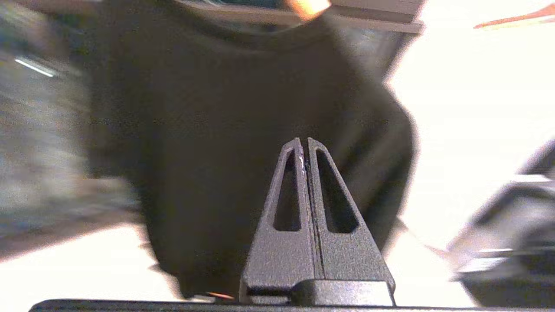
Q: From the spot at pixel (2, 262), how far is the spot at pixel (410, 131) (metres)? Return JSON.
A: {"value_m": 1.24}
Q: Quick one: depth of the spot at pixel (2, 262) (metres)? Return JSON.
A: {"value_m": 0.90}
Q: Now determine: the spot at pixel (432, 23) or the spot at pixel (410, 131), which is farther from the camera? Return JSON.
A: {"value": "spot at pixel (432, 23)"}
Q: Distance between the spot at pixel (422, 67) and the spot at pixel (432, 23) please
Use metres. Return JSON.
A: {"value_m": 0.21}
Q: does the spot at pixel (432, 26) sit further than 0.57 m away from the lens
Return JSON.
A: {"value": true}
